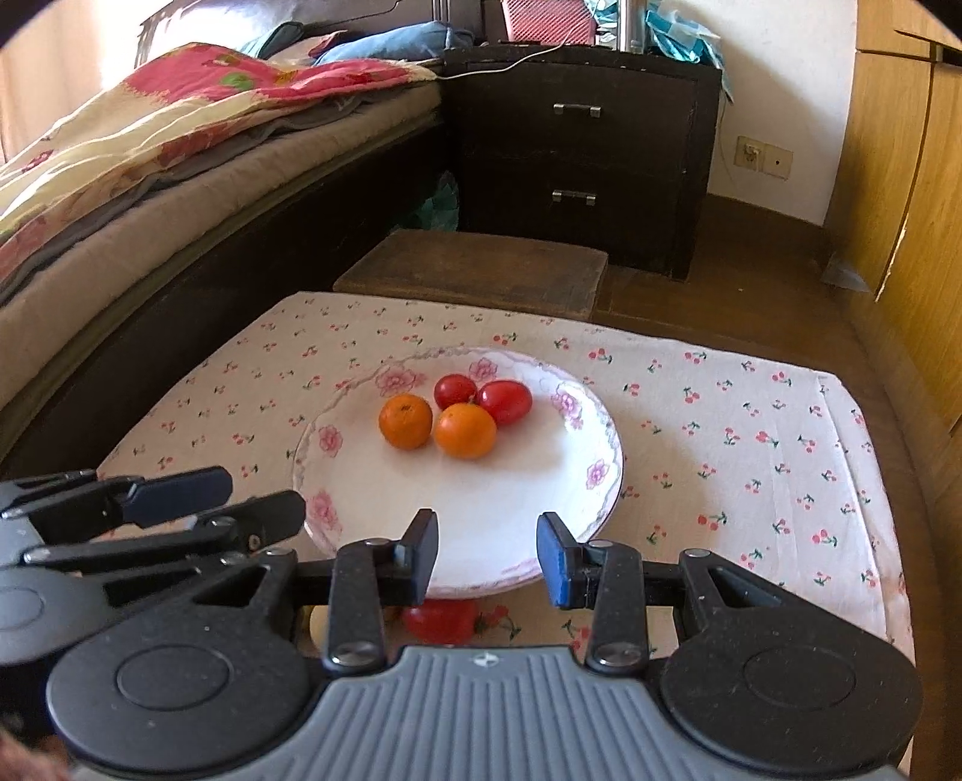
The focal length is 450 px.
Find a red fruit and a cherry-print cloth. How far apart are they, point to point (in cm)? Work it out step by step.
Red fruit: at (456, 388), depth ~ 28.7 cm
Cherry-print cloth: at (750, 459), depth ~ 26.6 cm
Gap across the image ~ 20.4 cm
Depth gap = 28.7 - 26.6 = 2.1 cm
Distance = sqrt(gap across the image**2 + depth gap**2) = sqrt(20.4**2 + 2.1**2) = 20.5 cm
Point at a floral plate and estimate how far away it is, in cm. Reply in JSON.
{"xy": [559, 459], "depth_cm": 26.7}
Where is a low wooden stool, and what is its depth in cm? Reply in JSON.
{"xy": [499, 272], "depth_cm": 45.1}
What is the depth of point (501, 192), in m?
0.897
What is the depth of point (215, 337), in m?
0.414
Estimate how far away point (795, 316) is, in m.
0.843
